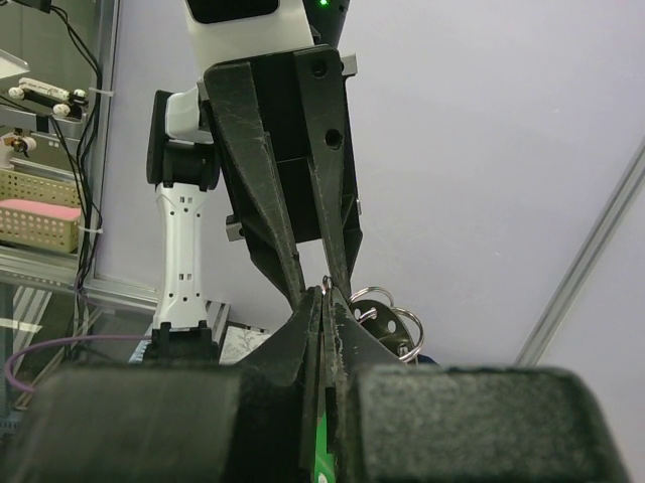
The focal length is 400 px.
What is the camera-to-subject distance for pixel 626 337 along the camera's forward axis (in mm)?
742

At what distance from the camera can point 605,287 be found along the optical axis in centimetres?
81.3

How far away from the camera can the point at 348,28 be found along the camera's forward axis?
677mm

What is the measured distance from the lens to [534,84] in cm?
72.9

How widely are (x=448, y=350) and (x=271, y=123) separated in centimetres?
87.8

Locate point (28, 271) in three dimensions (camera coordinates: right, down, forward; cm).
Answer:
(-58.7, 5.0, 77.0)

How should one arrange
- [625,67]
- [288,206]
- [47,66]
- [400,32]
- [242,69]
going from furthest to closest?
[47,66] → [625,67] → [400,32] → [288,206] → [242,69]

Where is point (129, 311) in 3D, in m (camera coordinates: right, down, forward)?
(-0.395, 0.132, 0.787)

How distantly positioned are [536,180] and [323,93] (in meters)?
0.757

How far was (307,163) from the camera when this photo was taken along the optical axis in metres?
0.199

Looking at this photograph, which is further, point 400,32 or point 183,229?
point 400,32

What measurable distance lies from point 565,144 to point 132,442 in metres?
0.919

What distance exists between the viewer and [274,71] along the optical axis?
0.602 ft

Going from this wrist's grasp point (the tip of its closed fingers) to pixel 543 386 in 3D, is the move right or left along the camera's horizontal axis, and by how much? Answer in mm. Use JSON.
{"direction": "right", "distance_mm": 19}

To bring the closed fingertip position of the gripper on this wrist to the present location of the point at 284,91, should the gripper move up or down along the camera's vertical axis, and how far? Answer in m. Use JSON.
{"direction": "up", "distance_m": 0.092}

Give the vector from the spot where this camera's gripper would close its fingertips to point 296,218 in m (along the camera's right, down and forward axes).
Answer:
(-0.016, -0.034, 0.071)

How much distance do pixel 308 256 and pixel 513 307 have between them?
0.496 meters

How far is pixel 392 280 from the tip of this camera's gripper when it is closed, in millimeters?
733

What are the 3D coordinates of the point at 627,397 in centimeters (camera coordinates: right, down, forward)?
(55.3, 27.9, 71.6)

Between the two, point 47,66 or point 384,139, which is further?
point 47,66

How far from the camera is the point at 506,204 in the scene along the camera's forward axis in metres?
0.816

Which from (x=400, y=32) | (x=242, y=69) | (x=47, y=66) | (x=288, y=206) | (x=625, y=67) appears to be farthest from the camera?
(x=47, y=66)

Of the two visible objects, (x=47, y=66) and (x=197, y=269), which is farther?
(x=47, y=66)

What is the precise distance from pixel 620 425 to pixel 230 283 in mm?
797

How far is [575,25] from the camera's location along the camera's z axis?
696 mm

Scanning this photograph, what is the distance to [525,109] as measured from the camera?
2.447 ft

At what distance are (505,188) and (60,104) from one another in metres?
1.591
